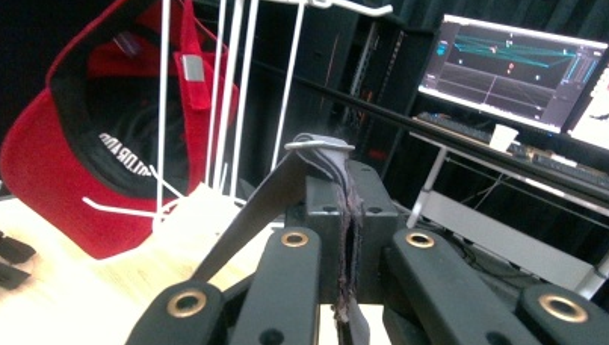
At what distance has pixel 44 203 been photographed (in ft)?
1.150

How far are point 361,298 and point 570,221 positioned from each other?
6.459ft

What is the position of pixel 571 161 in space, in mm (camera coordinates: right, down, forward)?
(1077, -46, 1312)

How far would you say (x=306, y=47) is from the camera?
161.6cm

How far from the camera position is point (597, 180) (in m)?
1.107

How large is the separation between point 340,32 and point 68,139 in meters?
1.364

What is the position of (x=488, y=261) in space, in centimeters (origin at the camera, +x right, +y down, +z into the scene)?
(106.8, 51.2, 188.9)

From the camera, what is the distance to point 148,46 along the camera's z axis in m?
0.339

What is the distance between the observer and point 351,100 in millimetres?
1212

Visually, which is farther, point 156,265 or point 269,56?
point 269,56

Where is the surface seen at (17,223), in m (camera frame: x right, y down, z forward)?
(-0.448, 0.079, 0.509)

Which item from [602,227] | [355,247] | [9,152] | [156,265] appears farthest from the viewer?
[602,227]

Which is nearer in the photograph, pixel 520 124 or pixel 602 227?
pixel 520 124

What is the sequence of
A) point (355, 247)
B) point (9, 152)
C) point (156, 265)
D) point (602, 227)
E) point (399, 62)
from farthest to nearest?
point (399, 62)
point (602, 227)
point (156, 265)
point (9, 152)
point (355, 247)

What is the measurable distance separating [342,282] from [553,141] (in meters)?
1.632

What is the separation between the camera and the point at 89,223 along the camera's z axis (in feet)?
1.195

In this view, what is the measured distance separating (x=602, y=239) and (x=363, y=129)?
1320mm

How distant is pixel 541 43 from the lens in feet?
4.160

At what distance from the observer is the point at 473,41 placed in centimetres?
138.7

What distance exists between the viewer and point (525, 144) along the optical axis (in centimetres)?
141.1

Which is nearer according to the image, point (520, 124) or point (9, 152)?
point (9, 152)

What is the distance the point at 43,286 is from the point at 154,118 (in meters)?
0.270

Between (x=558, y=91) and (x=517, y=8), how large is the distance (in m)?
0.601
